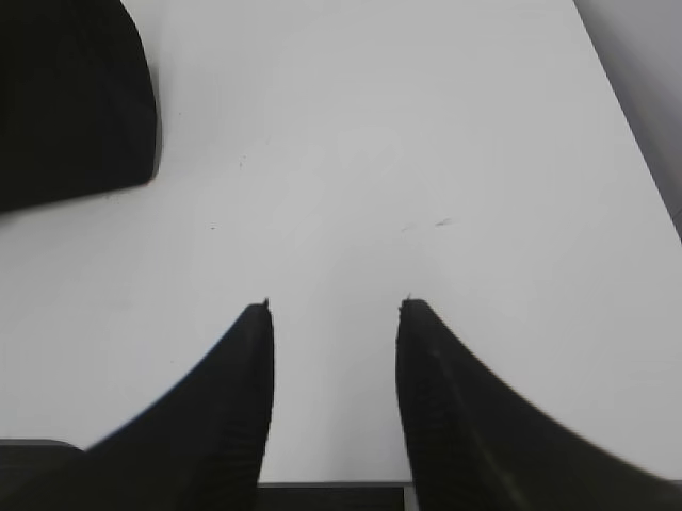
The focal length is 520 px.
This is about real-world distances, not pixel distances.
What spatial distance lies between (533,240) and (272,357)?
310mm

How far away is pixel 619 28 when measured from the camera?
0.517 m

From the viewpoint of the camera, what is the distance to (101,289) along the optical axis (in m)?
0.359

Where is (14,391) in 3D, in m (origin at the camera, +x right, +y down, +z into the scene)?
(-0.200, 0.094, 0.321)

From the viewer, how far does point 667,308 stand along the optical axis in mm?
352

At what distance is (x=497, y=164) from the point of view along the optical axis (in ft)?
1.379

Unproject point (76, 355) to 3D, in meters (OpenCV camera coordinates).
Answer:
(-0.169, 0.075, 0.333)

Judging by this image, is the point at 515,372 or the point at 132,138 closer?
the point at 515,372

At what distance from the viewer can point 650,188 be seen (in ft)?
1.334

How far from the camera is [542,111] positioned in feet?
1.485

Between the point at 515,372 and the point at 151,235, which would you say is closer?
the point at 515,372

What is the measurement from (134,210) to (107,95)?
0.086 metres

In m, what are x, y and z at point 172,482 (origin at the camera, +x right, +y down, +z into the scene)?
(-0.019, 0.027, 0.058)

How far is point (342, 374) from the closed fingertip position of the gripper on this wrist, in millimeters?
214

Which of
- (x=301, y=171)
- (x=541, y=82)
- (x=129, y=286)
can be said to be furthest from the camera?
(x=541, y=82)

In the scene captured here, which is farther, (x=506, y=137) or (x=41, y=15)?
(x=506, y=137)

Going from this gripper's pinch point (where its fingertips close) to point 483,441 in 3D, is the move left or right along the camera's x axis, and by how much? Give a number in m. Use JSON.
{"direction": "right", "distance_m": 0.019}

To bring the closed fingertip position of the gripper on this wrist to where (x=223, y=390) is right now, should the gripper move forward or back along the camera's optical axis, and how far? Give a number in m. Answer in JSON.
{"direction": "back", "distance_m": 0.040}

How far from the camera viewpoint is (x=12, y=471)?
296 mm

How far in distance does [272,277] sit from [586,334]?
211 millimetres

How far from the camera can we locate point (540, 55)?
0.492 metres

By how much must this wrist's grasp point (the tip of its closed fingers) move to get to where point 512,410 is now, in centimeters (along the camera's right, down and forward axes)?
(2.6, 0.0, -4.4)

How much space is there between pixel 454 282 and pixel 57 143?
11.39 inches

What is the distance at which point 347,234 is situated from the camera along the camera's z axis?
383 mm

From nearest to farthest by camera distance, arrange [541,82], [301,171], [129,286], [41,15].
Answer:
[41,15]
[129,286]
[301,171]
[541,82]

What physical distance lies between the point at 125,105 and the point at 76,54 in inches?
1.97

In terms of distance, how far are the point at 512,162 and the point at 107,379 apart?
1.088 ft
